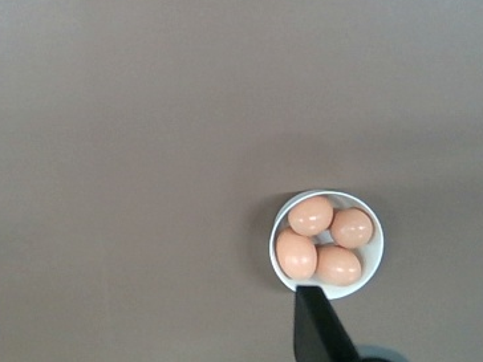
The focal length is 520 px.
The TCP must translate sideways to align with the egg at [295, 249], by 13.0 cm to the right.
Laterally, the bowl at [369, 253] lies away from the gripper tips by 20.8 cm to the right.
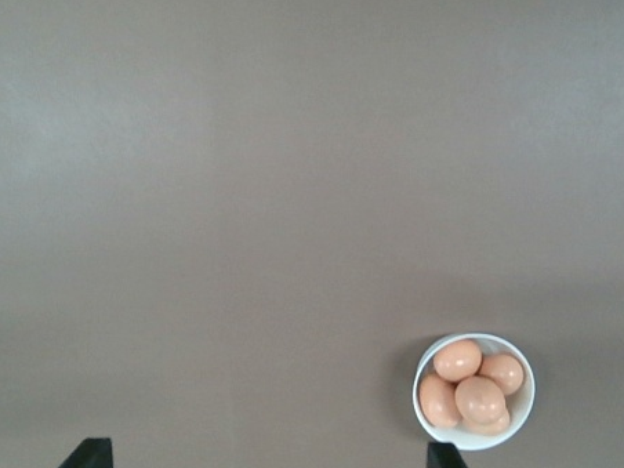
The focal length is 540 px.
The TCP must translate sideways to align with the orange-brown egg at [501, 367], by 19.9 cm to the right.
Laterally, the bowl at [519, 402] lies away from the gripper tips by 21.8 cm to the right.
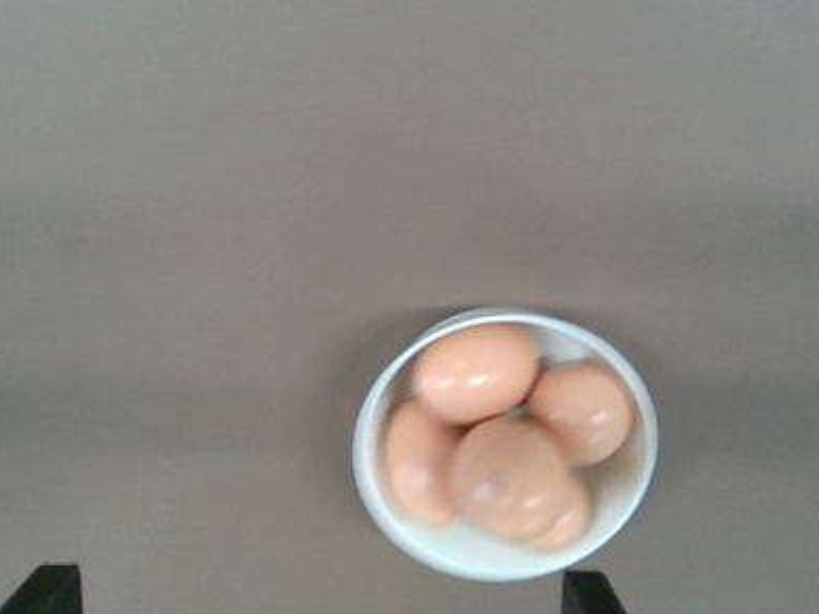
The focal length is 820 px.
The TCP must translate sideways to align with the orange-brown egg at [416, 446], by 2.6 cm to the right.
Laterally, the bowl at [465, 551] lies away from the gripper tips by 4.7 cm to the right.
